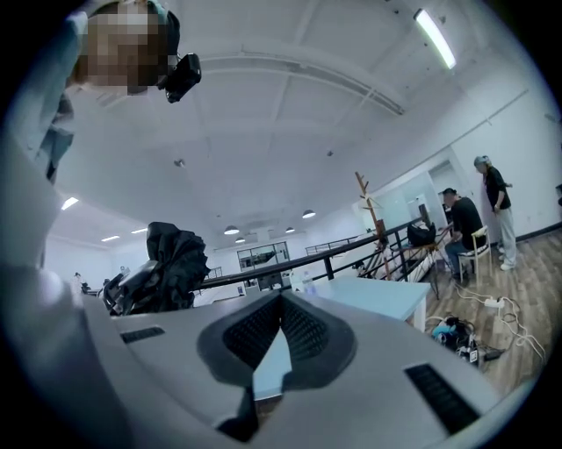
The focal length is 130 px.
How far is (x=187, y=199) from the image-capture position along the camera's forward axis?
11.957 feet

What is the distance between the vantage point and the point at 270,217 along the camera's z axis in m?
6.189

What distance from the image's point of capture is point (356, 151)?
358.9cm

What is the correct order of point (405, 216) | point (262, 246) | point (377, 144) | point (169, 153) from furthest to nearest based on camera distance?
1. point (262, 246)
2. point (405, 216)
3. point (377, 144)
4. point (169, 153)

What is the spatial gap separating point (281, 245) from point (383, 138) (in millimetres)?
5673

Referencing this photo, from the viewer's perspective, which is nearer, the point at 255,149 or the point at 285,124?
the point at 285,124

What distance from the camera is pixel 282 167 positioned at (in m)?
3.871

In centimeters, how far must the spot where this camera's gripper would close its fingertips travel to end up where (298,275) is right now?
84.4

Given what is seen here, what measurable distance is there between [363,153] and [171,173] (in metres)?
5.439

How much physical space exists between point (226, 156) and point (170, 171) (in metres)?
1.487

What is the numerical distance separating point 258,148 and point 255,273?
2933 mm

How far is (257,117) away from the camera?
2.123m

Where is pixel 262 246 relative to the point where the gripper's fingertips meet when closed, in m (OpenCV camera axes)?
(-0.942, 1.021, 6.160)

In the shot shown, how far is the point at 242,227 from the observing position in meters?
5.932

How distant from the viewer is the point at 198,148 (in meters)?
2.357

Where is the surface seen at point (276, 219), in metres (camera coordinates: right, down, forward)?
(-0.312, -0.237, 6.286)

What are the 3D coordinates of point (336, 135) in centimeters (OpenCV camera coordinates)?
(141.8, -234.6, 294.5)

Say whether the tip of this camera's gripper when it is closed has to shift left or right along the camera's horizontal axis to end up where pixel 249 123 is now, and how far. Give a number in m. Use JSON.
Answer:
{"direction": "left", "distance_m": 0.642}

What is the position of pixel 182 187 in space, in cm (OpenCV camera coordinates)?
(-285.2, -106.5, 315.4)

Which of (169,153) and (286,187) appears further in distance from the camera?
(286,187)

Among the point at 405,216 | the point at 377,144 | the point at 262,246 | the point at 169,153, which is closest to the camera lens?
the point at 169,153

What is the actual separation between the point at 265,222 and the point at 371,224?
14.535 feet

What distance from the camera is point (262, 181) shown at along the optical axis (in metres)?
4.385

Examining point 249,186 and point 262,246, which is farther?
point 262,246

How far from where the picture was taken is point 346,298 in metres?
0.686

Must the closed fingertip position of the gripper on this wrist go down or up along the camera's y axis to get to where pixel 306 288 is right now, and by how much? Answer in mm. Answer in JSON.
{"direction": "down", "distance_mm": 382}

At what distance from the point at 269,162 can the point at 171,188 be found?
2.782 metres
